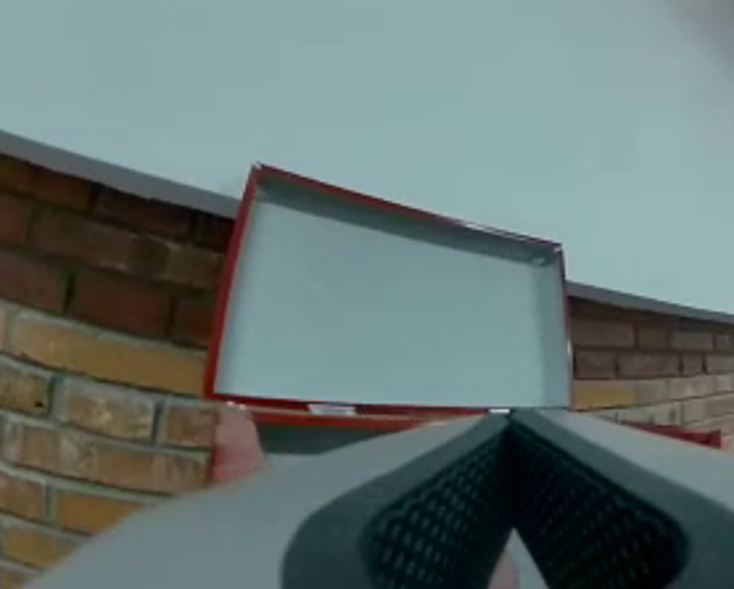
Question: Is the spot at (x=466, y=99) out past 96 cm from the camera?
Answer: no

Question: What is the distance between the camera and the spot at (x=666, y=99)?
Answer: 62.1 cm or so.

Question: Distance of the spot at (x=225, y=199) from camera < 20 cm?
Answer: no

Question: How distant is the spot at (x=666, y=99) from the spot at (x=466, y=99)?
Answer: roughly 56.3 cm

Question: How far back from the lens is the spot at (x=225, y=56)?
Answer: 37.5 cm or so.

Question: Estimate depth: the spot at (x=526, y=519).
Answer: Somewhere near 10.1 cm.

